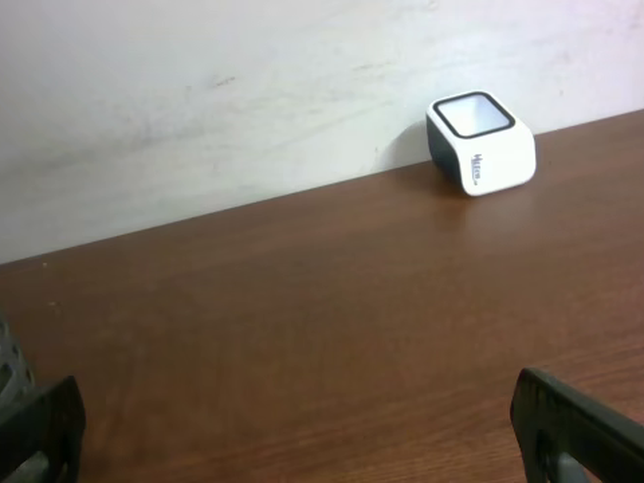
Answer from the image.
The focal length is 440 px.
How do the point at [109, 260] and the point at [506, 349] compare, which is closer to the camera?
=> point at [506, 349]
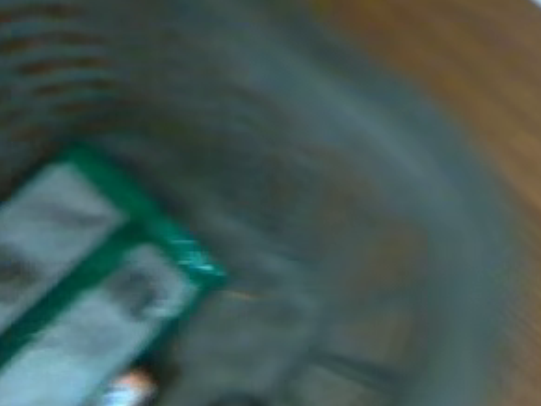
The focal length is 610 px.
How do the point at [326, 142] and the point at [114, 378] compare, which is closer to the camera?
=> point at [114, 378]
